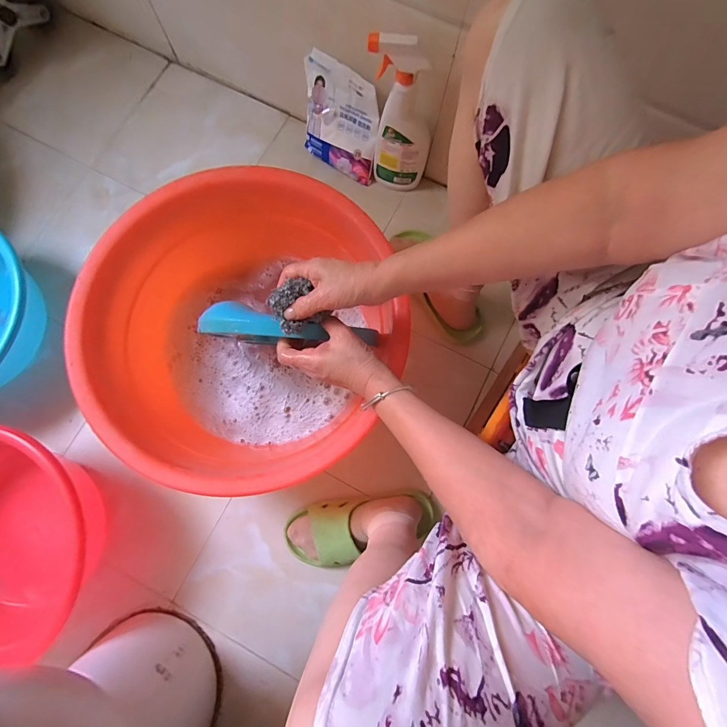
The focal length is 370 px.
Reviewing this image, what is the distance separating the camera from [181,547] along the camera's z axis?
2.035ft

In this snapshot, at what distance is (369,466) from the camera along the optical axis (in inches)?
26.31

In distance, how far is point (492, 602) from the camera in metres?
0.263

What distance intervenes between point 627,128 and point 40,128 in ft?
3.475

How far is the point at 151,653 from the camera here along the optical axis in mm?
517

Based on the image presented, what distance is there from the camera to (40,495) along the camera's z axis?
2.298 ft

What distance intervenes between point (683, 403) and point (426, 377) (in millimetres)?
466

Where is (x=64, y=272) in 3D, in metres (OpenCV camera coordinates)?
(-0.587, -0.178, 0.723)

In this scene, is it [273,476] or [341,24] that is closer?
[273,476]

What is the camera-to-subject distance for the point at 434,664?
21.9 centimetres

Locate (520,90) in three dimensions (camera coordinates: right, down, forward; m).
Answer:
(0.129, -0.224, 0.302)

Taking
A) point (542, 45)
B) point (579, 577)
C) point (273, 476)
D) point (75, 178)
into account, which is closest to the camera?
point (579, 577)

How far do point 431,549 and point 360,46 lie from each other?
0.686 m

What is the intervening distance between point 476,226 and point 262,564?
24.15 inches

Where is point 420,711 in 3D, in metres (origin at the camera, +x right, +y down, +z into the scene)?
(0.031, 0.189, 0.200)

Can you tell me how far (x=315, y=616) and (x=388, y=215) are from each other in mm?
744

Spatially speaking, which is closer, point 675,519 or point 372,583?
point 675,519

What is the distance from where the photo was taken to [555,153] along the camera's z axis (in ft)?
1.053

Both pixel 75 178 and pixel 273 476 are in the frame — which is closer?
pixel 273 476

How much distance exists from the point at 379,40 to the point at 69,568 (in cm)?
97.9

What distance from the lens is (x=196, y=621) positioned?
609 millimetres

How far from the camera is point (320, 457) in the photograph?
18.26 inches

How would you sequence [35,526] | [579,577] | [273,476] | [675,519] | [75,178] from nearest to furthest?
[675,519] → [579,577] → [273,476] → [35,526] → [75,178]
